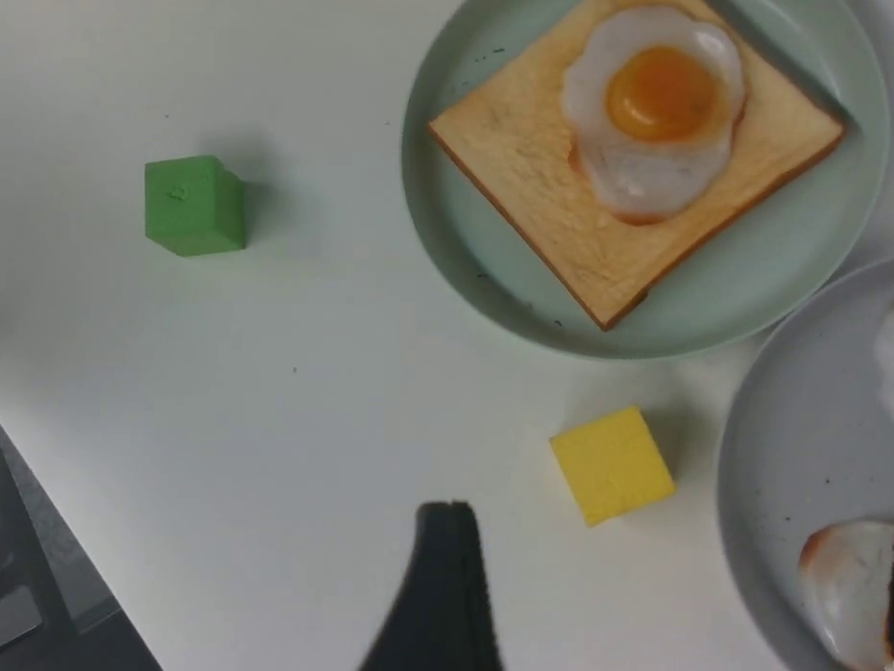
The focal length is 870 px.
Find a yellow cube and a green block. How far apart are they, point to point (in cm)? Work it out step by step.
Yellow cube: at (606, 451), depth ~ 32.3 cm
Green block: at (192, 189), depth ~ 38.9 cm
Offset across the image ~ 19.8 cm
Depth offset = 38.9 - 32.3 = 6.6 cm
Total distance = sqrt(offset across the image**2 + depth offset**2) = sqrt(19.8**2 + 6.6**2) = 20.9 cm
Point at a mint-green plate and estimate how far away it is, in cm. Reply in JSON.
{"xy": [768, 261], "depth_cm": 34.9}
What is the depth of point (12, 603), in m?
0.587
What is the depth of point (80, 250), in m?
0.442
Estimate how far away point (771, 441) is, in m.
0.336
